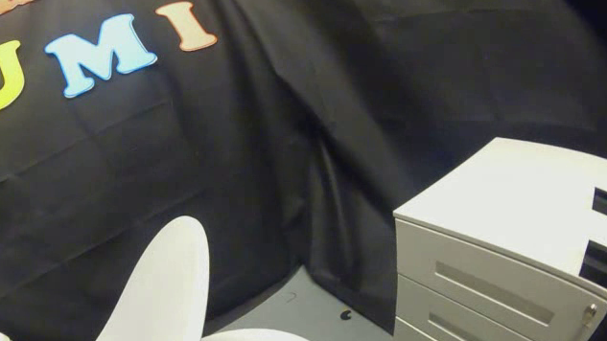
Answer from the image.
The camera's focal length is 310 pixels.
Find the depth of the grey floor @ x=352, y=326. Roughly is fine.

889 mm

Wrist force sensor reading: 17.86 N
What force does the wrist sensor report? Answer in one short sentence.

The wrist force sensor reads 17.86 N.

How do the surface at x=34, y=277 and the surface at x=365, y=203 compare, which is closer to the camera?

the surface at x=34, y=277

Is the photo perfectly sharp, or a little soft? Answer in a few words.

A little soft.

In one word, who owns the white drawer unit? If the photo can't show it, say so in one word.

Unknown

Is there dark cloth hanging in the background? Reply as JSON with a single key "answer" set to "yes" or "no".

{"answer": "yes"}

